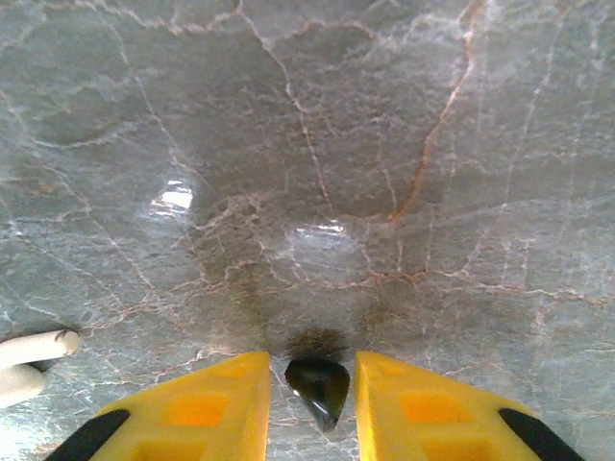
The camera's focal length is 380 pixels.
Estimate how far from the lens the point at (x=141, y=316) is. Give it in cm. ~8.9 centimetres
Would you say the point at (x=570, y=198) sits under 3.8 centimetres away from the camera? no
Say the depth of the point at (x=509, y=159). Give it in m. ~0.064 metres
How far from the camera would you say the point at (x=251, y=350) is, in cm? ~9.6 centimetres
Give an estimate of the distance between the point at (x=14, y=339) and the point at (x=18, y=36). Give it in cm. ~7.4 centimetres
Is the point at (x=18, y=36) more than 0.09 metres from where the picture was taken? no
